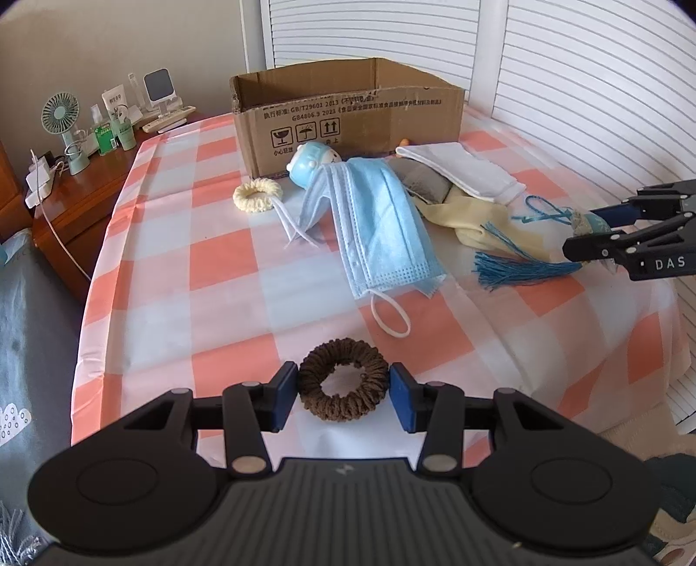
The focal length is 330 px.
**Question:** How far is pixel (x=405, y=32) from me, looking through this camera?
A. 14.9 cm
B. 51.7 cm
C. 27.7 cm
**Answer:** B. 51.7 cm

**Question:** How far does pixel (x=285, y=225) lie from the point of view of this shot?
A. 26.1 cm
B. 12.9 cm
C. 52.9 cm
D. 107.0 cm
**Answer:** A. 26.1 cm

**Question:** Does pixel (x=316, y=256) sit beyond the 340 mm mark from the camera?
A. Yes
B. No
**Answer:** B. No

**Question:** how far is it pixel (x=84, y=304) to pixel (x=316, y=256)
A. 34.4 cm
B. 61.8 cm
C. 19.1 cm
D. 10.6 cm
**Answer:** B. 61.8 cm

